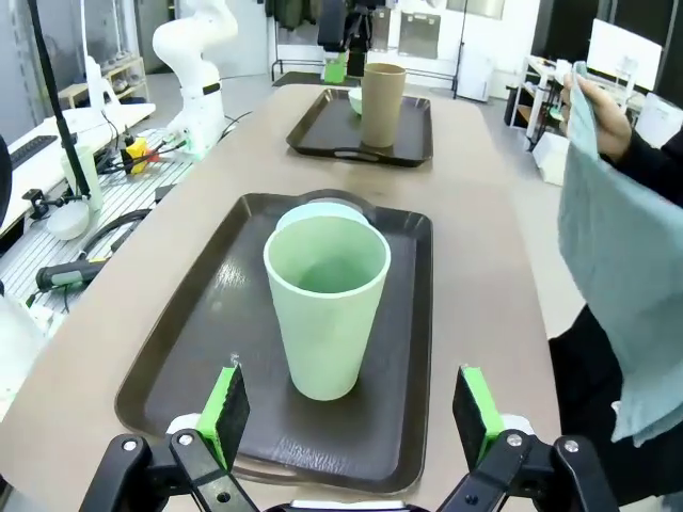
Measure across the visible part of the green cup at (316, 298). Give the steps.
Actual span: about 7.6 cm
Edges: (270, 285), (373, 315)
Span in pixels = sqrt((373 - 270)^2 + (315 - 285)^2) = 107 px
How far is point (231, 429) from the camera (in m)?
0.111
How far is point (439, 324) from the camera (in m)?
0.435
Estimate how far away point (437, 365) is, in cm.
39.4
